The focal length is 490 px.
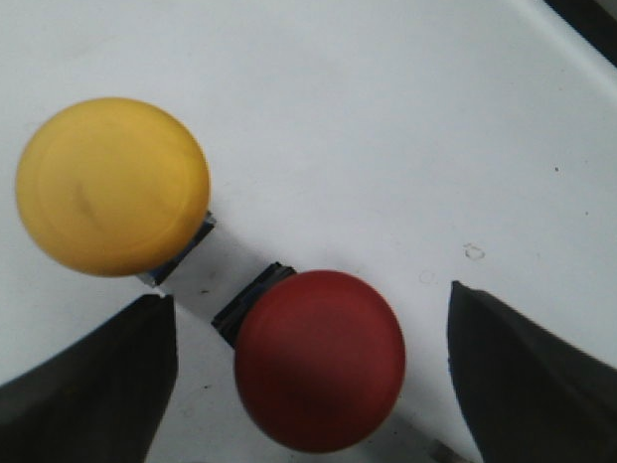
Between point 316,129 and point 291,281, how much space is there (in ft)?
0.32

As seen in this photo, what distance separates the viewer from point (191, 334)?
0.17 m

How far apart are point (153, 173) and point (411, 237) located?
12.1cm

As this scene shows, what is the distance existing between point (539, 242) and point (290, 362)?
14.9 cm

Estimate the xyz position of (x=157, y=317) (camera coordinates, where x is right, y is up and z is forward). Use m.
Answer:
(-0.033, -0.018, 0.107)

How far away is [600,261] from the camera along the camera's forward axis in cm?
21.6

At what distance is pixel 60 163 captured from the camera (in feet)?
0.33

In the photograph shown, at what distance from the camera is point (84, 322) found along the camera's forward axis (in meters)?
0.17

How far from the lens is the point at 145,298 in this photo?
4.37 inches

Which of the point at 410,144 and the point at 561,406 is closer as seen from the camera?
the point at 561,406

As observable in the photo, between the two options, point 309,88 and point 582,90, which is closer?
point 309,88

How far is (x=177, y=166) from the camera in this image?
0.345 feet

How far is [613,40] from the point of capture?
0.23 metres

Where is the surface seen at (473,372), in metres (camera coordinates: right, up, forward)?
(0.036, -0.031, 0.110)

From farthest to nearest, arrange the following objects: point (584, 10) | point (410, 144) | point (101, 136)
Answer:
1. point (584, 10)
2. point (410, 144)
3. point (101, 136)

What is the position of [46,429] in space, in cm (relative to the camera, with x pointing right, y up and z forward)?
(-3.5, -2.6, 6.7)

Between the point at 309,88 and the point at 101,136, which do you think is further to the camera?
the point at 309,88

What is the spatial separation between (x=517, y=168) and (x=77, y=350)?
0.19 meters

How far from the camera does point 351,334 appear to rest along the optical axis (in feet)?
0.36

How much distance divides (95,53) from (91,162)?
9.7cm

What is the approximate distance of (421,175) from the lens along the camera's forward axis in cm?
20.1

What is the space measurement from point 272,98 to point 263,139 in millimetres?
17

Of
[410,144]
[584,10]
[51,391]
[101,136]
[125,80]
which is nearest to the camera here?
[51,391]
